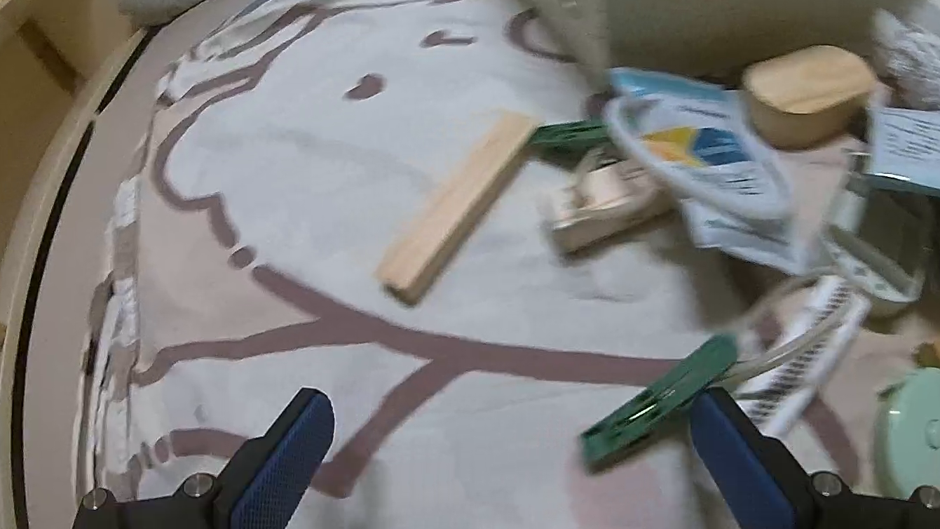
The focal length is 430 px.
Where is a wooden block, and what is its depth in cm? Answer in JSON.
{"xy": [416, 256], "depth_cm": 16.1}
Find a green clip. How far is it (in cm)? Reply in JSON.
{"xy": [631, 424], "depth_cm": 11.5}
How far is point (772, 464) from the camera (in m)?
0.069
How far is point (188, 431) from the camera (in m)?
0.131
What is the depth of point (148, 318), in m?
0.161
